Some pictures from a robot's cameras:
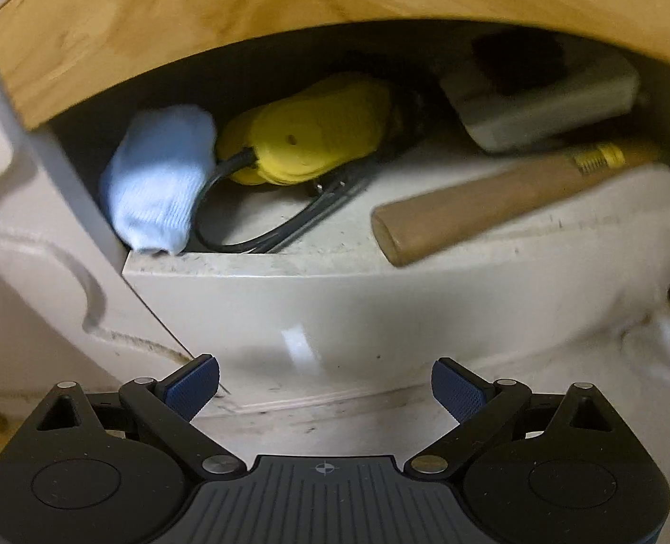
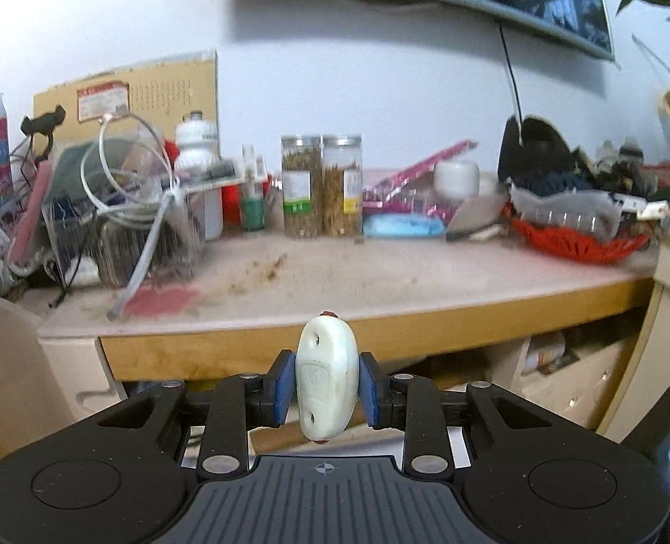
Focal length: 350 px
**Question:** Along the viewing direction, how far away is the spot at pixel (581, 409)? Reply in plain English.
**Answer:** 0.422 m or so.

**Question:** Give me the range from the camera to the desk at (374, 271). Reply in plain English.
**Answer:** Its depth is about 0.385 m.

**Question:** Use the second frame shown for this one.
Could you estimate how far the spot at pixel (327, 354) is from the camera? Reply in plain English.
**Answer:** That's 0.132 m.

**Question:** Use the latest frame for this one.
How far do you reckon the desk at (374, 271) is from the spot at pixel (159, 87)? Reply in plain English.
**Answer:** Looks like 0.507 m.

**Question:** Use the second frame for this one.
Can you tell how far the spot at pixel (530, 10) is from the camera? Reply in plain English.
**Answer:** The spot at pixel (530, 10) sits about 0.516 m away.

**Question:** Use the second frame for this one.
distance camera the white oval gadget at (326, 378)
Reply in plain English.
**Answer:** It's 0.131 m away.

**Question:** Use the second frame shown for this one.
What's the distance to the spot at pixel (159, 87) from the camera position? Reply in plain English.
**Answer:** Maybe 0.518 m.

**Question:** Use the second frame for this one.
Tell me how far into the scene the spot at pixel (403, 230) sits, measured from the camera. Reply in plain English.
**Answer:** Depth: 0.509 m.

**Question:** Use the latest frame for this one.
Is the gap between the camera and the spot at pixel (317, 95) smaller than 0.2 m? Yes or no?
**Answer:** no

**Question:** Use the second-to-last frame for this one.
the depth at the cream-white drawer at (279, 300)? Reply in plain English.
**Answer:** The depth is 0.173 m.

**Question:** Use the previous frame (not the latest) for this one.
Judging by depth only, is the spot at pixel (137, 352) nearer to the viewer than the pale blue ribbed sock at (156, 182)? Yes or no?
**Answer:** no

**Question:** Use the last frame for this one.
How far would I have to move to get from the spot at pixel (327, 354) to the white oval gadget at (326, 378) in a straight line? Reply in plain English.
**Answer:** They're about 0.009 m apart.

